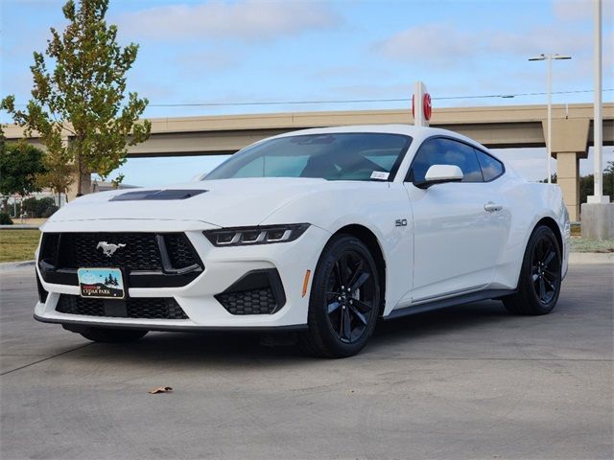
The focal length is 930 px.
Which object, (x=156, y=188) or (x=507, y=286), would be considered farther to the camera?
(x=507, y=286)

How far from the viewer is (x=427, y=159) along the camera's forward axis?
22.8 feet

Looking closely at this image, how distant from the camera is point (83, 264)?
18.6 ft

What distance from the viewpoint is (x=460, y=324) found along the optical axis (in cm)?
745

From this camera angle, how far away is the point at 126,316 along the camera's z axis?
5.54 meters

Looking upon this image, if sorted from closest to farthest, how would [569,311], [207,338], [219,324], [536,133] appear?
[219,324] → [207,338] → [569,311] → [536,133]

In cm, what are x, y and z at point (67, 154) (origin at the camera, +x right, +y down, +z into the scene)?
(-666, -210, 2595)

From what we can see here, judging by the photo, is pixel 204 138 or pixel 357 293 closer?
pixel 357 293

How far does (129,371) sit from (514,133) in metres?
54.2

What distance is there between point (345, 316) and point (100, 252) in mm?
1544

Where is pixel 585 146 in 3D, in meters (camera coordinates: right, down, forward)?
(16.73, -5.04, 56.00)

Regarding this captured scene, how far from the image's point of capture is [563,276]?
331 inches

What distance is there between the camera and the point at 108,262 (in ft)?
18.2

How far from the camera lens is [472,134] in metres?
58.4

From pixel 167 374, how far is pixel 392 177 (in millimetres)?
2120

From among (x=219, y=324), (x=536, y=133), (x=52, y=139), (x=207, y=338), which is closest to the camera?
(x=219, y=324)

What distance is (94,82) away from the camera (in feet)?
86.3

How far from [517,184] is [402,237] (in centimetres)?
211

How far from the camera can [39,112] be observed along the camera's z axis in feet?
84.0

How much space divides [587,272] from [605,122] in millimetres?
48548

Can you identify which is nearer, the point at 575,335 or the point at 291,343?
the point at 291,343

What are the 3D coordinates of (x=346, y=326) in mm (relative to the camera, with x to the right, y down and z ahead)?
(248, 600, 5801)

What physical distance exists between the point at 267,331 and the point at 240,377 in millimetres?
301
